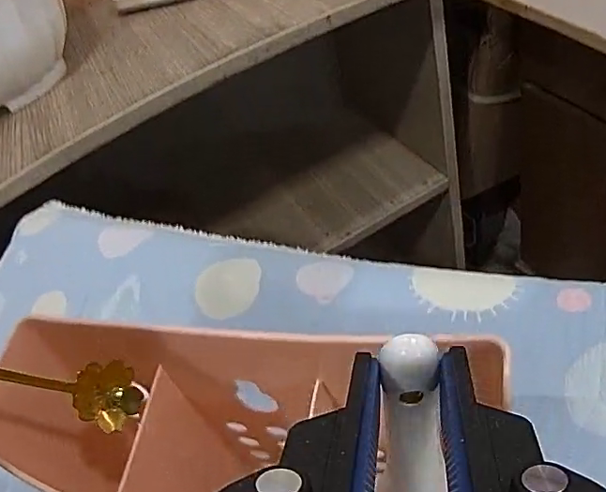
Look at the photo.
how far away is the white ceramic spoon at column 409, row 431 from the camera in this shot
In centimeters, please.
Approximately 12.1 cm
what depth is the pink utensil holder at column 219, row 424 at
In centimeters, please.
Approximately 23.6 cm
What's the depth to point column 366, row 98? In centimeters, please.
Approximately 94.2 cm
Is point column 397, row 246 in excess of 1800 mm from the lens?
Nope
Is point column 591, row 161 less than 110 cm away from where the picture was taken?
Yep
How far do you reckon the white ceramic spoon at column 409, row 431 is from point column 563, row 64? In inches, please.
Approximately 27.4 in
